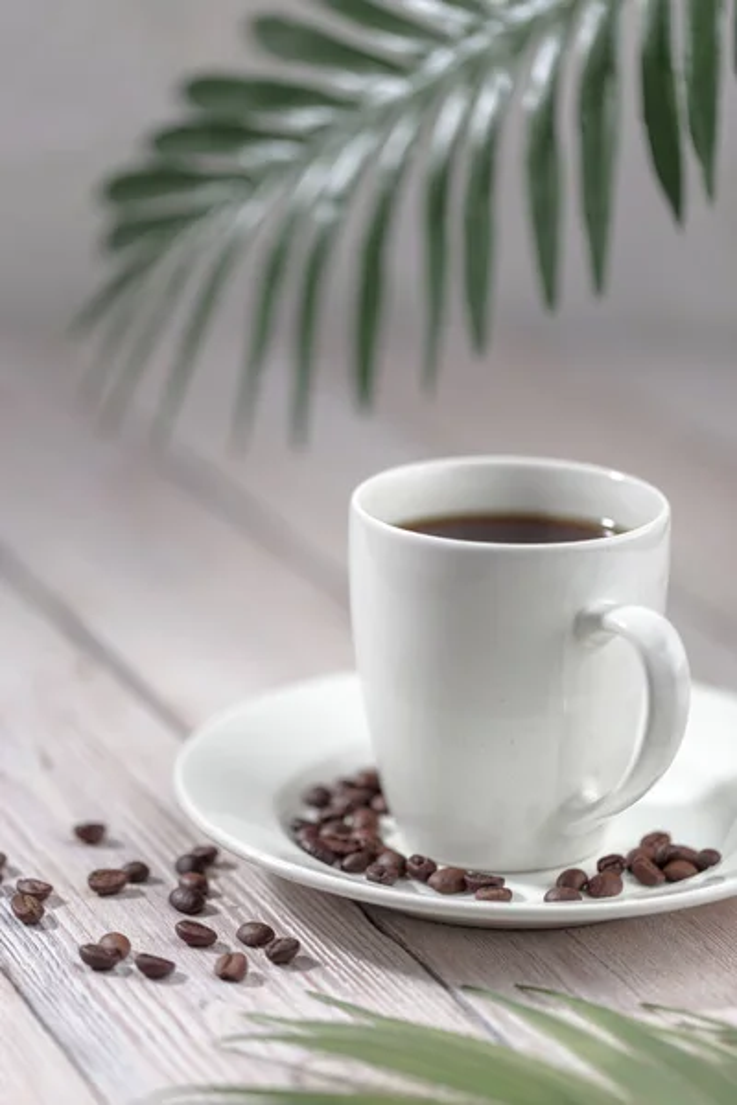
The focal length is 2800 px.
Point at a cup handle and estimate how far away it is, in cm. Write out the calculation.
Location: (658, 704)
Edges: (625, 809), (651, 610)
Apparent span = sqrt((651 - 625)^2 + (809 - 610)^2) = 201 px
True span: about 5.0 cm
Depth = focal length * true span / apparent span = 2800 * 5.0 / 201 = 69.7 cm
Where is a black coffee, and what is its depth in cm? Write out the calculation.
Location: (513, 529)
Edges: (400, 527), (623, 531)
Apparent span = sqrt((623 - 400)^2 + (531 - 527)^2) = 223 px
True span: about 6.0 cm
Depth = focal length * true span / apparent span = 2800 * 6.0 / 223 = 75.3 cm
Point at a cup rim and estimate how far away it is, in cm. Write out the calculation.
Location: (509, 461)
Edges: (350, 498), (667, 505)
Apparent span = sqrt((667 - 350)^2 + (505 - 498)^2) = 317 px
True span: about 8.4 cm
Depth = focal length * true span / apparent span = 2800 * 8.4 / 317 = 74.2 cm
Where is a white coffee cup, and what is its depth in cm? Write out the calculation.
Location: (513, 660)
Edges: (498, 457), (531, 866)
Apparent span = sqrt((531 - 498)^2 + (866 - 457)^2) = 410 px
True span: about 10.5 cm
Depth = focal length * true span / apparent span = 2800 * 10.5 / 410 = 71.7 cm
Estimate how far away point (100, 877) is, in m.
0.736
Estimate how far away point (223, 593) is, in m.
0.990
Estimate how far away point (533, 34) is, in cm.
90.0
